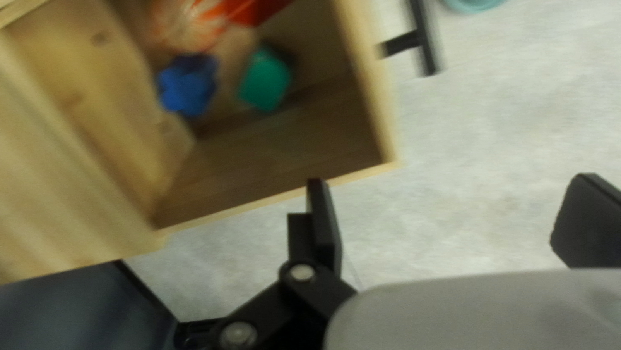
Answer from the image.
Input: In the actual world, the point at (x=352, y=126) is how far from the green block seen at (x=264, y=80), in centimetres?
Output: 9.1 centimetres
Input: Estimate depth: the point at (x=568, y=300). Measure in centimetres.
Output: 7.8 centimetres
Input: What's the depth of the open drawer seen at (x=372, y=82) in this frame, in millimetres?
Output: 205 millimetres
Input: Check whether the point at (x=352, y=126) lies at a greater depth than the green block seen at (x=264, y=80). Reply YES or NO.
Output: NO
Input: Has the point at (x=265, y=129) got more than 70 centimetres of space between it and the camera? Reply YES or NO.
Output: NO
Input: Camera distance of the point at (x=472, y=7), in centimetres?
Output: 30.6 centimetres
